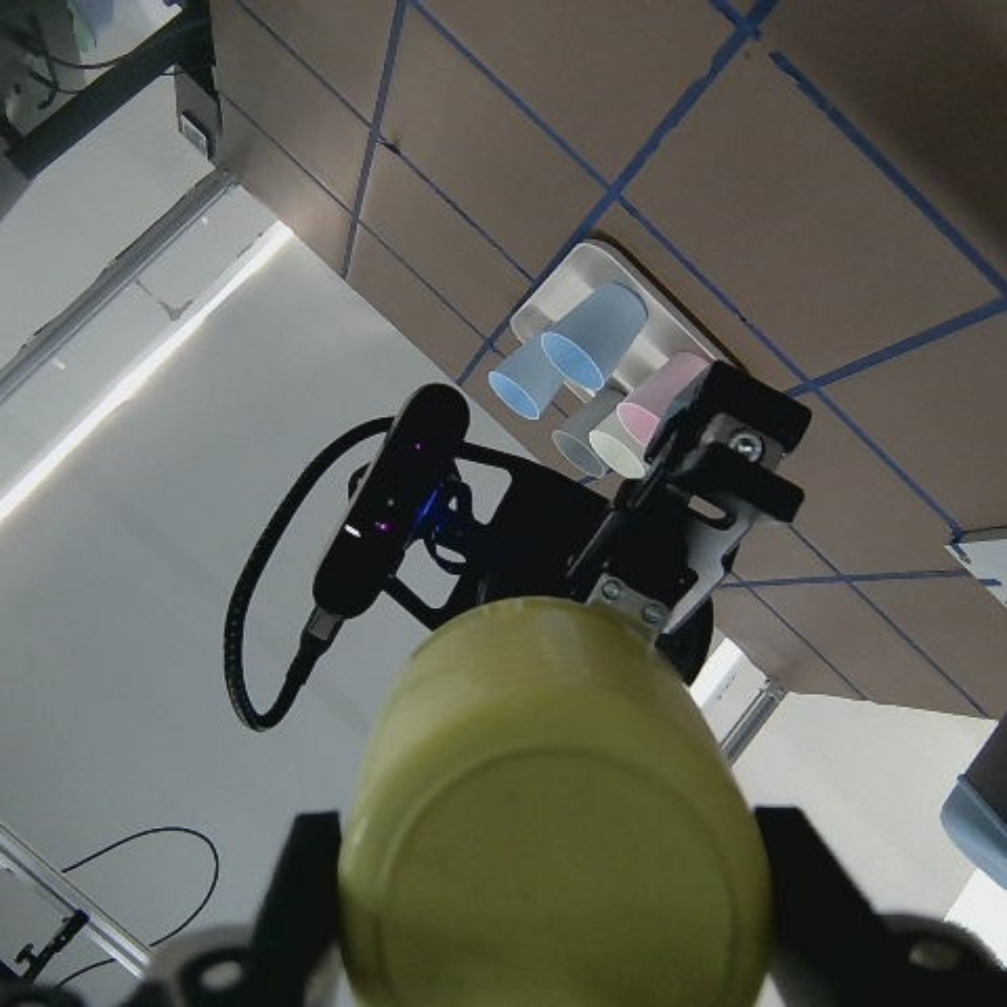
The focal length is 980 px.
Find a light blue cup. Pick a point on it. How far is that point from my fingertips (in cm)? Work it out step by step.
Where the fingertips would meet: pixel (545, 855), depth ≈ 16.0 cm
Light blue cup: pixel (588, 340), depth ≈ 90.3 cm
Ahead = object depth - fingertip depth = 90.3 - 16.0 = 74.3 cm
Right of the fingertips ≈ 9.4 cm
Down from the fingertips ≈ -20.8 cm
Distance = √(ahead² + right² + down²) = √(74.3² + 9.4² + (-20.8)²) = 77.7 cm
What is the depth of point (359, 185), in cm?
118.1
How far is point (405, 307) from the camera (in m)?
1.401
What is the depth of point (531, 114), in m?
0.821
